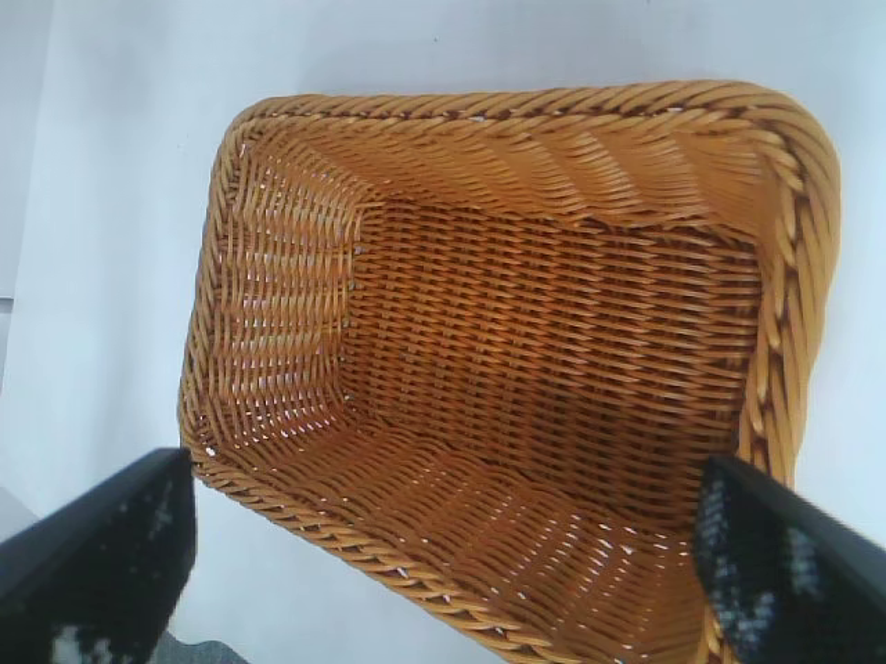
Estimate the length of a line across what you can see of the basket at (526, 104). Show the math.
Actual size ≈ 18.6 cm
Edge pixels: (461, 632), (544, 90)
Size in pixels = √((544 - 461)² + (632 - 90)²) = 548 px
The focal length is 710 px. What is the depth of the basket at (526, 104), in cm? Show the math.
Depth = focal length × actual size / size in pixels = 710 × 18.6 / 548 = 24.1 cm
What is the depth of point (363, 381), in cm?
39.0
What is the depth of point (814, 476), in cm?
25.9
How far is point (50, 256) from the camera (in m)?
0.610
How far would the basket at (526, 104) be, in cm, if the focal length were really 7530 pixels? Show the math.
Depth = focal length × actual size / size in pixels = 7530 × 18.6 / 548 = 255.6 cm
